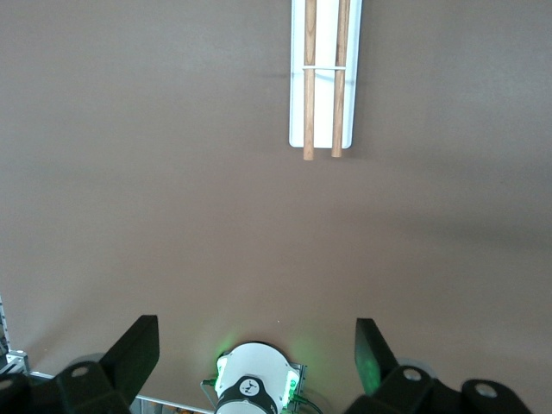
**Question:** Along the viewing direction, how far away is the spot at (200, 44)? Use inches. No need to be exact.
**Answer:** Approx. 22 in.

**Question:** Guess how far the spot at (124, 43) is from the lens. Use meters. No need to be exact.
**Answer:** Approx. 0.57 m.

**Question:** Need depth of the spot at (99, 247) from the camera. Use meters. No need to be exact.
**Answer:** Approx. 0.71 m.

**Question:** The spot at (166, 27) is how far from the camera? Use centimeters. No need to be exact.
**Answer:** Approx. 55 cm.

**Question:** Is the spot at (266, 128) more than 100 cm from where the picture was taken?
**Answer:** No.

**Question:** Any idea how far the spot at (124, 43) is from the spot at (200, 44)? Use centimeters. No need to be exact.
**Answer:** Approx. 14 cm.

